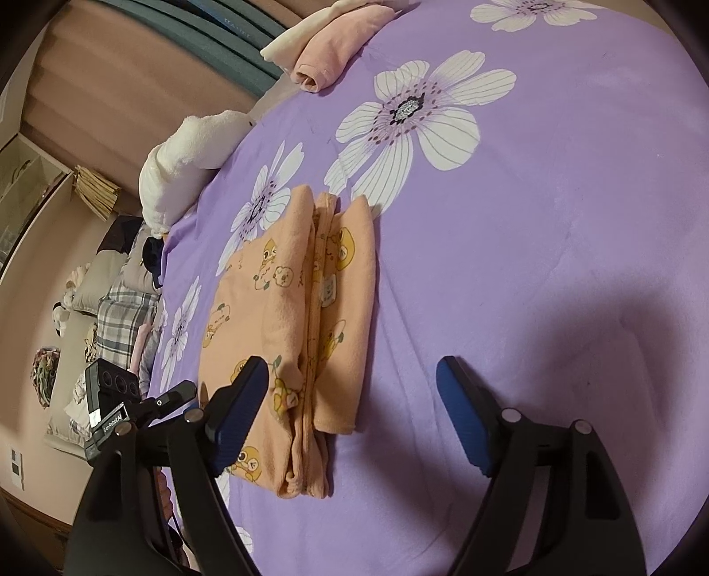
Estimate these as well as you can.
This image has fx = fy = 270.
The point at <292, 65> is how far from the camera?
38.8 cm
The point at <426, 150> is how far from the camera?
18.9 cm
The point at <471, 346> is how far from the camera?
11.1 cm
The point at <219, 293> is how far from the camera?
28.2 cm
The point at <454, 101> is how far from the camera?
19.1 cm
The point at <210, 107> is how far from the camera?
102.3 cm
